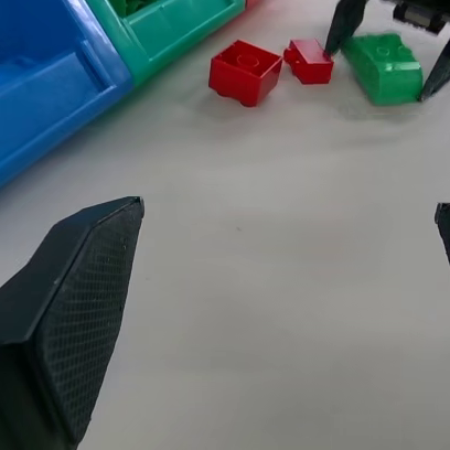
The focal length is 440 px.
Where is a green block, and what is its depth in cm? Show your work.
Position in the image: (386, 68)
Edge pixels: (359, 83), (411, 54)
Size in pixels = √((411 − 359)² + (83 − 54)²) = 60 px
Real size ≈ 3.8 cm
Depth = focal length × real size ÷ size in pixels = 440 × 3.8 ÷ 60 = 27.9 cm
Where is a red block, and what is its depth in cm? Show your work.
Position in the image: (244, 74)
Edge pixels: (212, 60), (275, 85)
Size in pixels = √((275 − 212)² + (85 − 60)²) = 68 px
Real size ≈ 4.0 cm
Depth = focal length × real size ÷ size in pixels = 440 × 4.0 ÷ 68 = 25.9 cm
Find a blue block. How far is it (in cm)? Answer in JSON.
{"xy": [33, 107], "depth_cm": 16.1}
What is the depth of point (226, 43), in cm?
29.8
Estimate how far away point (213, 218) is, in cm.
19.0
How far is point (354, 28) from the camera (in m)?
0.30
